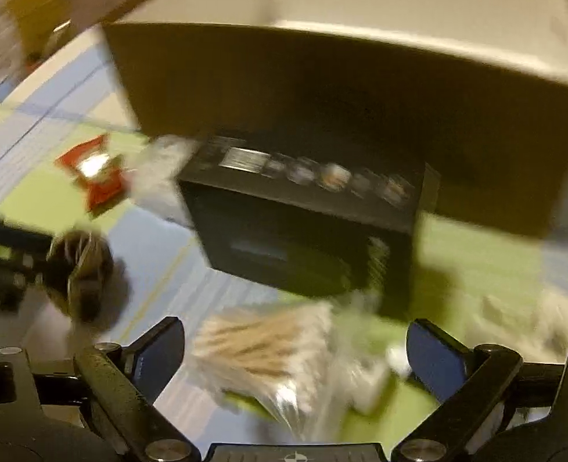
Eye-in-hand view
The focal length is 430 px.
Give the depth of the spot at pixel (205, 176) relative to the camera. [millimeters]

It's roughly 215 millimeters from the lens.

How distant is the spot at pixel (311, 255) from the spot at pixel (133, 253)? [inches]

I'd say 5.5 inches.

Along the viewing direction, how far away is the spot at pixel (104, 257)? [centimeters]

Somewhere near 25.9 centimeters.

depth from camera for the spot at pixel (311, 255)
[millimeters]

The spot at pixel (311, 255) sits about 217 millimeters away.

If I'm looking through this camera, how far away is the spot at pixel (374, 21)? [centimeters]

About 43.1 centimeters.

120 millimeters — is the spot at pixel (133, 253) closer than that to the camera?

no

